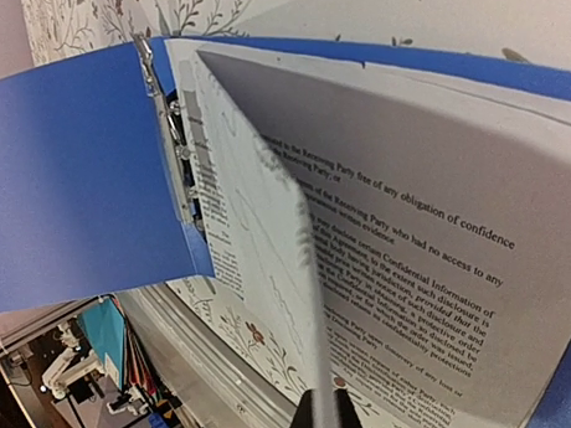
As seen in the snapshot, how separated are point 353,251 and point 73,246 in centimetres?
19.1

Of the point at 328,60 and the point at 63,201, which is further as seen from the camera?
the point at 63,201

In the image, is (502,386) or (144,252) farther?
(144,252)

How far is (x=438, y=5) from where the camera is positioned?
0.087 m

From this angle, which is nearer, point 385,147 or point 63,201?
point 385,147

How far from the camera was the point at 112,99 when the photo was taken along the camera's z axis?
0.220m

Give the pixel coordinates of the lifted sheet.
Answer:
(262, 215)

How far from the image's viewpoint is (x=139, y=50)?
0.199 metres

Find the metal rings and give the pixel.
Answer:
(175, 159)

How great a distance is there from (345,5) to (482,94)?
0.047 meters

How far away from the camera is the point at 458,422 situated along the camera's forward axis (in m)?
0.151

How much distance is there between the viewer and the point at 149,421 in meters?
3.502

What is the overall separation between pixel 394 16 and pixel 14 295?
29.5cm

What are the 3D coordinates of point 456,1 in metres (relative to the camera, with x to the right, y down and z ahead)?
(0.039, -0.049, 0.083)

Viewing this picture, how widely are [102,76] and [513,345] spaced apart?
0.758ft

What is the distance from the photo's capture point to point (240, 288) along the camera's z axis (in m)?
0.250

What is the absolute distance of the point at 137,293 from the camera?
579 mm

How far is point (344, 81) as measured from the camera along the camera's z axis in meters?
0.122

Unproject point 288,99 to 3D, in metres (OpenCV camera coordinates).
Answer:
(0.001, -0.040, 0.146)
